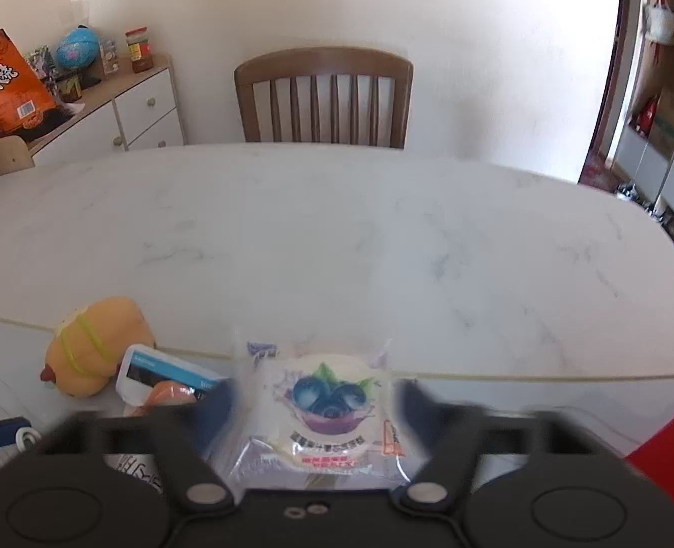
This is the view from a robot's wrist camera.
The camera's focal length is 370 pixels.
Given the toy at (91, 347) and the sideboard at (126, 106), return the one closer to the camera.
the toy
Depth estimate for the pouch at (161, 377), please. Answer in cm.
approximately 18cm
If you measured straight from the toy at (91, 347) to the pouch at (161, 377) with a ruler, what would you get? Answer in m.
approximately 0.05m
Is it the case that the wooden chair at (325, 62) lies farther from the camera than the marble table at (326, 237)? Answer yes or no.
yes
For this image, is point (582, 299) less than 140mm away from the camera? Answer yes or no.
no
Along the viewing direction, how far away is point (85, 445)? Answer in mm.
approximately 65mm
